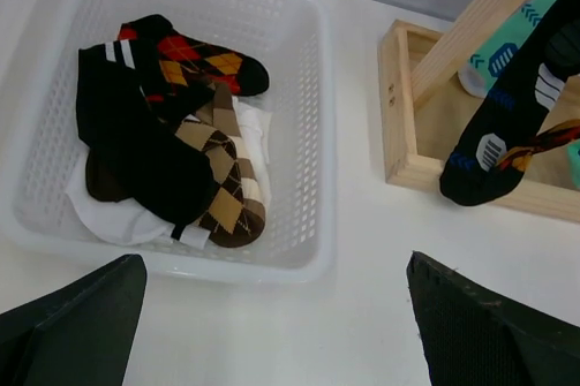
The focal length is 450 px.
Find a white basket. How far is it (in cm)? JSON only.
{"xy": [243, 9], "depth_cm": 51.9}
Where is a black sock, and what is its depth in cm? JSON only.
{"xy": [162, 172], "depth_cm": 43.9}
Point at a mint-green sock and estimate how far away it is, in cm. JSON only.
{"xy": [479, 74], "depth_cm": 65.0}
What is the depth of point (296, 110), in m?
0.498
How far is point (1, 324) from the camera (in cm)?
8.9
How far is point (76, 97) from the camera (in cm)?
42.7
